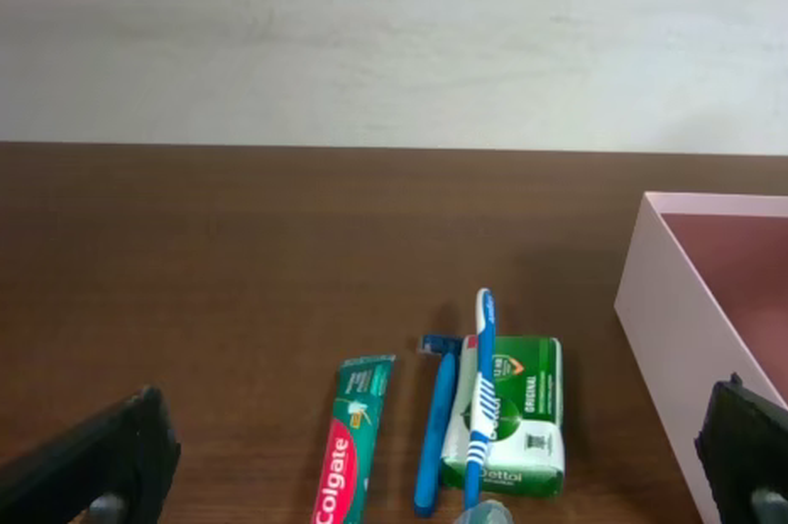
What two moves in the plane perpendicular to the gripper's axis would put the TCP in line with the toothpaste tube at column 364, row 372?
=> 4.4 centimeters to the left, 14.2 centimeters down
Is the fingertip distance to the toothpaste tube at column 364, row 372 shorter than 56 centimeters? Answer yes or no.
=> yes
